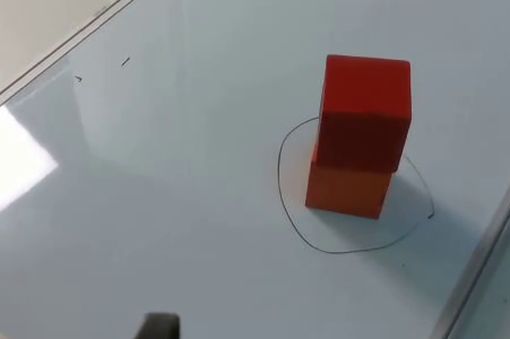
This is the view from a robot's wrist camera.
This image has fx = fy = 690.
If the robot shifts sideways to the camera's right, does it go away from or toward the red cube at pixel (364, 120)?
Toward.
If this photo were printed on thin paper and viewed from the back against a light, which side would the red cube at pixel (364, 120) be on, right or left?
Left.
